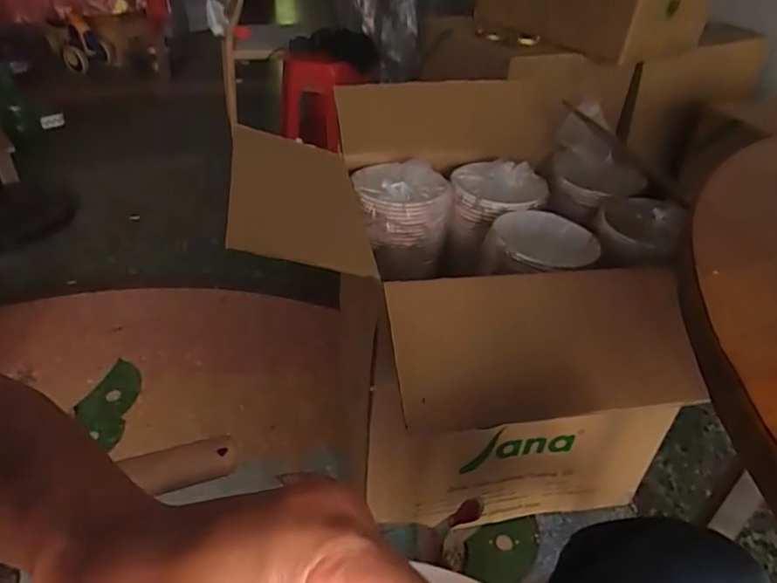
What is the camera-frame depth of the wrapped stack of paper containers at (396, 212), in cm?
96.6
